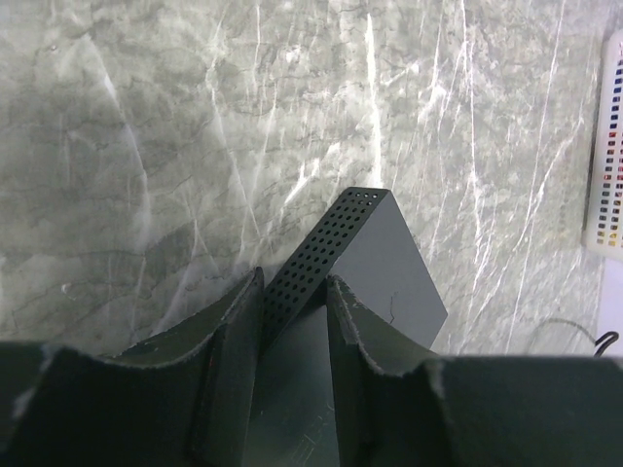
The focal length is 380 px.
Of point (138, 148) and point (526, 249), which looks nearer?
point (138, 148)

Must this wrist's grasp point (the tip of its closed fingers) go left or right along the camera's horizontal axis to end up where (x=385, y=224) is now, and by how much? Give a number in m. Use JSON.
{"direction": "right", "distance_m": 0.042}

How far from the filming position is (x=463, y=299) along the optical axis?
0.293 meters

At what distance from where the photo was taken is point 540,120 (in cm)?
35.6

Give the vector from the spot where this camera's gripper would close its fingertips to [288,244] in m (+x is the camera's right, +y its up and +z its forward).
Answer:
(-0.004, 0.014, 0.019)

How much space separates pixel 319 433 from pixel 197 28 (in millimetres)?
168

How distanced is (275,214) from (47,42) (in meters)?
0.093

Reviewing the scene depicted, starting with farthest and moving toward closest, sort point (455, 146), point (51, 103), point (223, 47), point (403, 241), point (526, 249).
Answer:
1. point (526, 249)
2. point (455, 146)
3. point (403, 241)
4. point (223, 47)
5. point (51, 103)

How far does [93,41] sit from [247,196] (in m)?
0.070

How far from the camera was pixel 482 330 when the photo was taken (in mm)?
325

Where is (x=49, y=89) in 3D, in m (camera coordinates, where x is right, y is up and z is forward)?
(-0.072, 0.040, 0.104)

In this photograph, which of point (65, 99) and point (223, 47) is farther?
point (223, 47)

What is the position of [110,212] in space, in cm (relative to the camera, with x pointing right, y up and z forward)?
(-6.2, 0.7, 11.8)

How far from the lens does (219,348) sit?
0.084 meters

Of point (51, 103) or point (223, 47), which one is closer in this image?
point (51, 103)

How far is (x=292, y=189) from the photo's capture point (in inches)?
6.53

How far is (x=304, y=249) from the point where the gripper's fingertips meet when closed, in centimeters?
2.3

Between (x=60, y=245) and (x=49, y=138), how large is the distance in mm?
31

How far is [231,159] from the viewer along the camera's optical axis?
14.4 cm

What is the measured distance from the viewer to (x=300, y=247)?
17.0cm

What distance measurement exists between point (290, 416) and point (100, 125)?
0.414 feet

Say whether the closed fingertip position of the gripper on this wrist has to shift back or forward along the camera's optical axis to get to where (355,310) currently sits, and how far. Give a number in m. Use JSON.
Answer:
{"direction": "back", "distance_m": 0.046}

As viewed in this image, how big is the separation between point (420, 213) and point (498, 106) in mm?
129

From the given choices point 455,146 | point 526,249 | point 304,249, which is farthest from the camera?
point 526,249

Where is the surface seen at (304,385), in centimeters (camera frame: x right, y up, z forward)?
(-0.2, -6.2, 15.6)

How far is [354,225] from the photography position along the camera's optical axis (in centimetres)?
17.1

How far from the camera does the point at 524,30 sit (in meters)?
0.306
